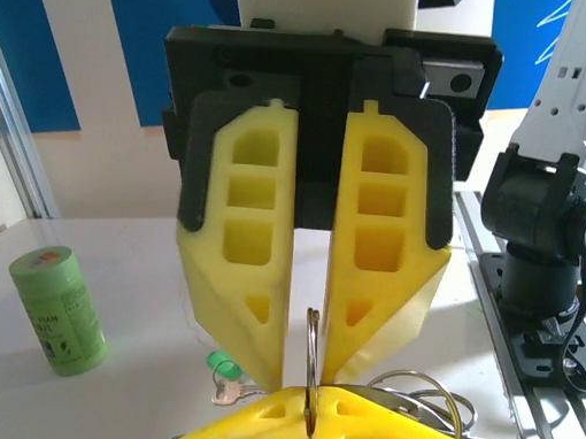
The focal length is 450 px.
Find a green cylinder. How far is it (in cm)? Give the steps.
Pixel: (58, 310)
Endpoints: (37, 250), (85, 372)
Size in pixels = √((85 - 37)² + (372 - 250)²) = 131 px
True size ≈ 11.6 cm
Depth = focal length · true size / size in pixels = 450 · 11.6 / 131 = 39.8 cm
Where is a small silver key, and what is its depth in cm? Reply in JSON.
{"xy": [226, 393], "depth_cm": 36.8}
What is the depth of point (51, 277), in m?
0.361
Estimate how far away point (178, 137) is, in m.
0.142
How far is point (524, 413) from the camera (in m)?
0.324
